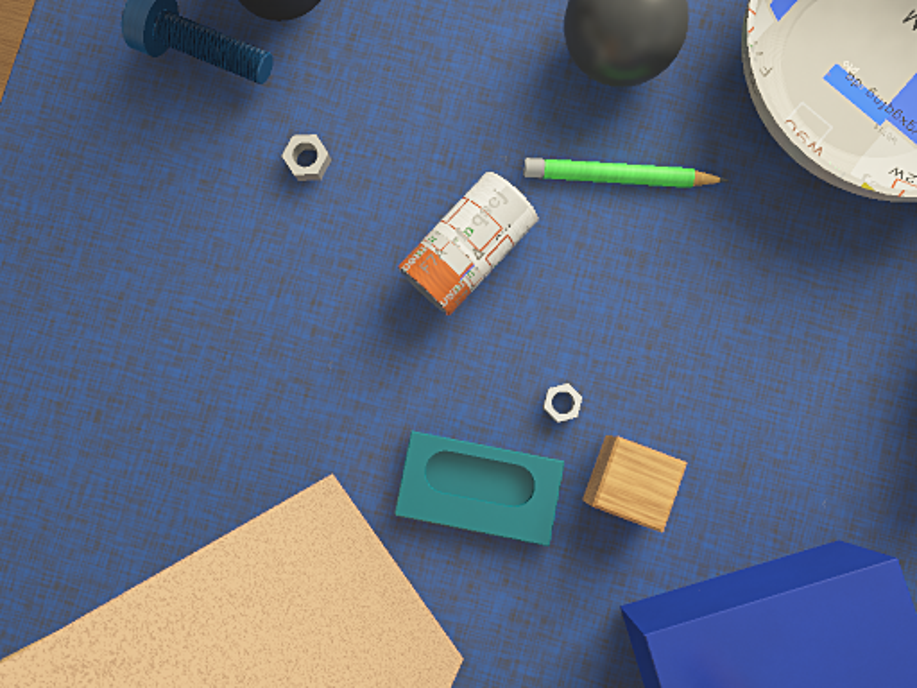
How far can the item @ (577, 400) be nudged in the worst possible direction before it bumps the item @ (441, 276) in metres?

0.057 m

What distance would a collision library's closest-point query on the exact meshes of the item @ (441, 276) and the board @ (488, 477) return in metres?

0.056 m

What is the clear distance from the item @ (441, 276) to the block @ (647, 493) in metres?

0.091 m

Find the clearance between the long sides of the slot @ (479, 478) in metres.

0.020 m

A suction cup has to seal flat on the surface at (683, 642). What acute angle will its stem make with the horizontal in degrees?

90 degrees

